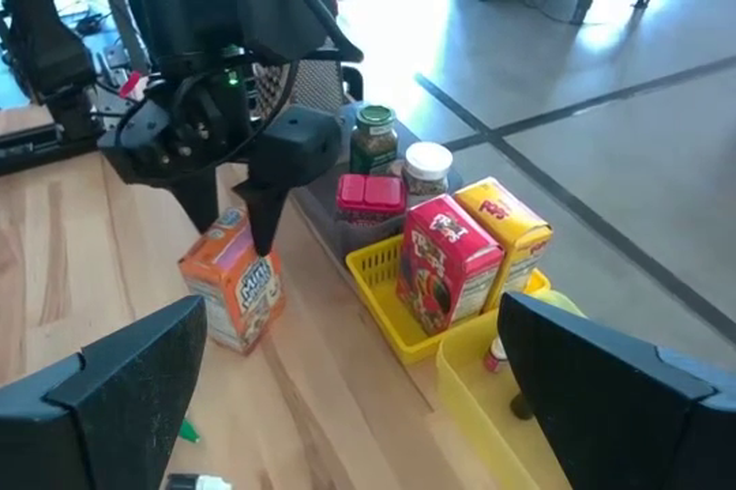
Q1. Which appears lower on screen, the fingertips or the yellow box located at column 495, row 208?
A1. the fingertips

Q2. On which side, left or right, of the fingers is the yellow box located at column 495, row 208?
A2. right

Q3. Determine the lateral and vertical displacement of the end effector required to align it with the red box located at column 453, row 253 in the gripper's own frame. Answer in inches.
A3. right: 3.5in; down: 2.7in

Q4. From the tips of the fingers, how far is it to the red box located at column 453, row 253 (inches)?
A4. 9.5in

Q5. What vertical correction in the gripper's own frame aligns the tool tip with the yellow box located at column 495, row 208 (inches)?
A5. down: 1.7in

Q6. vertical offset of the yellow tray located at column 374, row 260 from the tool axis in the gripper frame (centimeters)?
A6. down: 11.2cm

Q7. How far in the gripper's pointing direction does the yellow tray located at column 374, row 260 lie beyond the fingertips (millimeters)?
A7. 302mm

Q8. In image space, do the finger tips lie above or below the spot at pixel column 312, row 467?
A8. above

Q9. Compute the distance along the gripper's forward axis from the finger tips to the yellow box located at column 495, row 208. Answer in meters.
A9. 0.247m

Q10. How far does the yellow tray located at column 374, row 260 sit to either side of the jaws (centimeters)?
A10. right: 4.0cm

